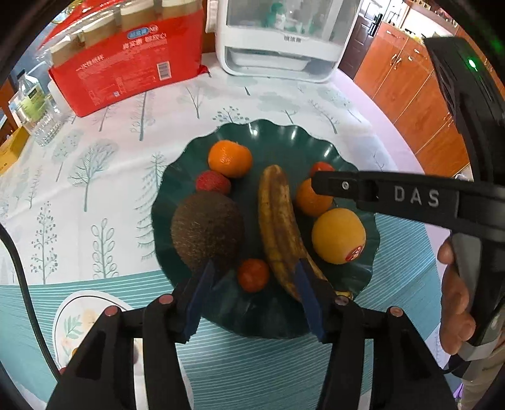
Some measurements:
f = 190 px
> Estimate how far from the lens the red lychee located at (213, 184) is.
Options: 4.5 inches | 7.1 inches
7.1 inches
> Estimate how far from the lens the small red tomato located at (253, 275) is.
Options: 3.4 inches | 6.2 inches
6.2 inches
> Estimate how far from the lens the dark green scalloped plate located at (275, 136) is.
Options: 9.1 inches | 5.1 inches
9.1 inches
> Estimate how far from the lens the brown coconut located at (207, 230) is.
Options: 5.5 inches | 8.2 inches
5.5 inches
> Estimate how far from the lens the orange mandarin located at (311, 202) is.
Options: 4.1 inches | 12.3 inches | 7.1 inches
7.1 inches
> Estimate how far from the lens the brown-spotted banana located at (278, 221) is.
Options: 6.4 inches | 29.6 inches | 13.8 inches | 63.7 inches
6.4 inches
